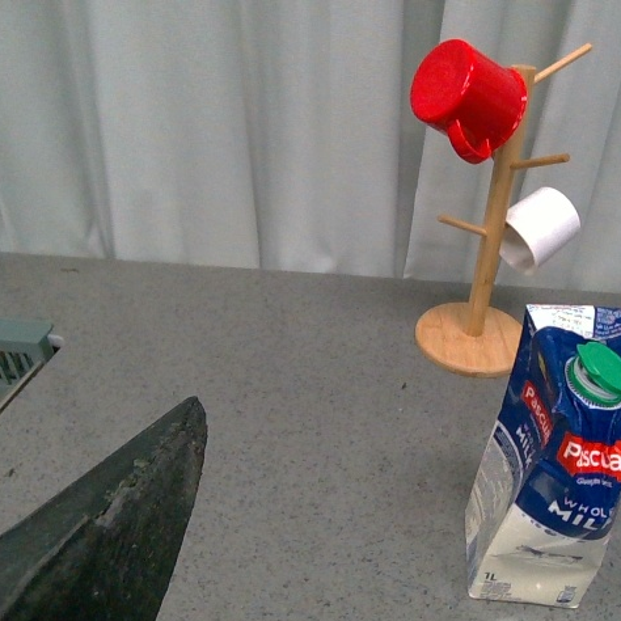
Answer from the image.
Could you tell me the width of the red mug? 3.6in
